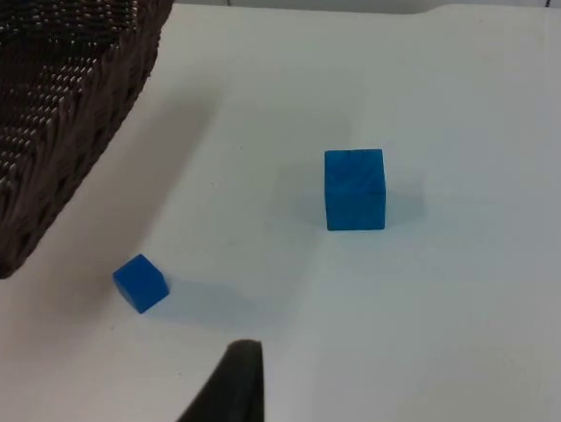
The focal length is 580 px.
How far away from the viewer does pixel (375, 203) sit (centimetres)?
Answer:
Maybe 47.6 centimetres.
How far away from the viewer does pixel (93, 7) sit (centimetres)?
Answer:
Maybe 49.3 centimetres.
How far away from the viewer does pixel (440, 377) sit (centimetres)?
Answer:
Maybe 40.9 centimetres.
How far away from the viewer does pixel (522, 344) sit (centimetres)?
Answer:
Maybe 41.9 centimetres.
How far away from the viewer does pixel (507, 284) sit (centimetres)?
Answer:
Maybe 45.4 centimetres.
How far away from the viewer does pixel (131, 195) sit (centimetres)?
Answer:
Maybe 56.0 centimetres.
